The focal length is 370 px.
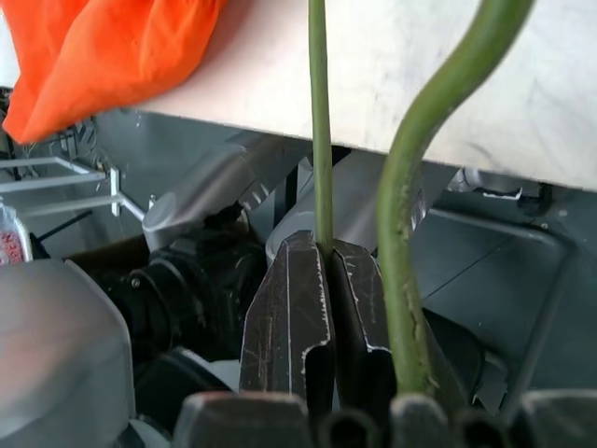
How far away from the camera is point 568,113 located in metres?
0.12

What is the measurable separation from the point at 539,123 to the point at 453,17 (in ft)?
0.16

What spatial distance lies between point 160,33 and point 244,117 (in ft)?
0.23

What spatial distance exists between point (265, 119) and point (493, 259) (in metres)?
0.76

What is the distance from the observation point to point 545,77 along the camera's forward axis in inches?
4.63

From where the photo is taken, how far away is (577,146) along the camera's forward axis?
11.6 centimetres

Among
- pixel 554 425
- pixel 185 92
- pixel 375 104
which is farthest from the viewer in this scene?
pixel 185 92

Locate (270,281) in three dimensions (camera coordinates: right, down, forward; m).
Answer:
(-0.005, 0.012, 0.073)

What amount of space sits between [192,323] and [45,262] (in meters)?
0.12

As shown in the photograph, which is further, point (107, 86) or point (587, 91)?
point (107, 86)

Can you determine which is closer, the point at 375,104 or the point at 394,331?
the point at 394,331

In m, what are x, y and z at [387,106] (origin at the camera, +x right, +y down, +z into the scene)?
(0.039, -0.049, 0.155)

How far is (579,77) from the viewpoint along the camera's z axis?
112 millimetres

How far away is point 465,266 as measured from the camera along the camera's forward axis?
33.08 inches

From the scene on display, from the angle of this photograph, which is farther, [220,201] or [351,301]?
[220,201]

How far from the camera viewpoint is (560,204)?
688 mm

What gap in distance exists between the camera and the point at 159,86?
23.1cm

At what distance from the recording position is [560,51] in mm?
114

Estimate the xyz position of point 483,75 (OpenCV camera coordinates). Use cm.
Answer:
(2.7, -2.1, 5.2)

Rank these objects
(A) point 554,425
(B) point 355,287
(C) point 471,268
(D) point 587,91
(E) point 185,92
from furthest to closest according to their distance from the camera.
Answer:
(C) point 471,268
(E) point 185,92
(D) point 587,91
(B) point 355,287
(A) point 554,425

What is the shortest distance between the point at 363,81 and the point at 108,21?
0.17 m

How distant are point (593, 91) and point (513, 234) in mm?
735

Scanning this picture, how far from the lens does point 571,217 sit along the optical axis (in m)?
0.69
